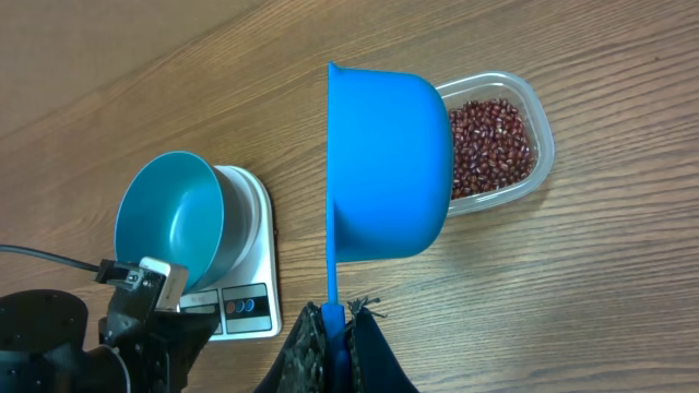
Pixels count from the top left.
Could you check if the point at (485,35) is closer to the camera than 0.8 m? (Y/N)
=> Y
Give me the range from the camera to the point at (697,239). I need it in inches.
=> 11
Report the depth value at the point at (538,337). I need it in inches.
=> 12
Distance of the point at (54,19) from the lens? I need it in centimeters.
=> 52
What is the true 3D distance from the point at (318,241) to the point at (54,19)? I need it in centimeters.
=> 52
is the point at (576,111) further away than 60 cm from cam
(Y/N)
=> N
